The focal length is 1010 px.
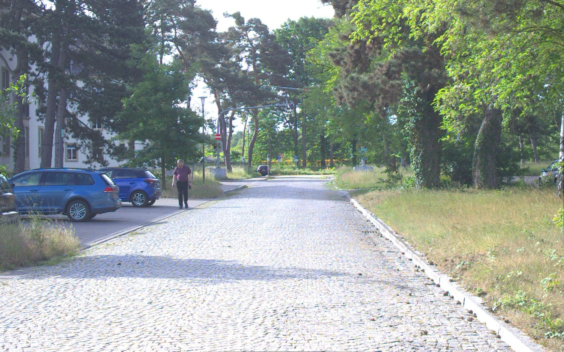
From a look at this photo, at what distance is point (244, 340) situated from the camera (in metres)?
8.58

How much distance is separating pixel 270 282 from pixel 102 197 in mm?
16002

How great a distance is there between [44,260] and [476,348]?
9980 mm

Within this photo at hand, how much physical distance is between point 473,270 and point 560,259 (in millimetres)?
1244

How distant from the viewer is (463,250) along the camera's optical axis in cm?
1467

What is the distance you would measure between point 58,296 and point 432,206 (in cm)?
1367

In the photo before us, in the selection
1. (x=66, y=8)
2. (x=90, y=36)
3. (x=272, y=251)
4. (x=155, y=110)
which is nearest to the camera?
(x=272, y=251)

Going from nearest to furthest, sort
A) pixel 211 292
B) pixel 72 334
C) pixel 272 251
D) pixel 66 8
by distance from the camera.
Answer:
pixel 72 334 < pixel 211 292 < pixel 272 251 < pixel 66 8

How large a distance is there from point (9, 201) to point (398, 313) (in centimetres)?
1261

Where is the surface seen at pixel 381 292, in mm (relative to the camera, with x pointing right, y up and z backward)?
(1205, -1424, -11997)

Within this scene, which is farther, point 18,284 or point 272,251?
point 272,251

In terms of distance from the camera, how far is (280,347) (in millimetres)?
8234

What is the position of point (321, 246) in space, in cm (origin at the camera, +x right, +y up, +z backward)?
(77, -136, -1868)

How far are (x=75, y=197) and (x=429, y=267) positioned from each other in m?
15.3

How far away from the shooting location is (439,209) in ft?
77.6

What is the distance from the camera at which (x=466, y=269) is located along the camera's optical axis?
42.9 ft

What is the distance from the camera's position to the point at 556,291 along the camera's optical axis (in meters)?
9.99

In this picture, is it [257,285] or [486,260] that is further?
[486,260]

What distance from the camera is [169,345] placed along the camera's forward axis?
843 cm

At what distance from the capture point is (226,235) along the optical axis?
2153 centimetres

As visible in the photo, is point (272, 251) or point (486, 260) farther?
point (272, 251)

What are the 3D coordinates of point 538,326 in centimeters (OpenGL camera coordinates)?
(223, -132, -870)

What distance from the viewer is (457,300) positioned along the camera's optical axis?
11.5 metres
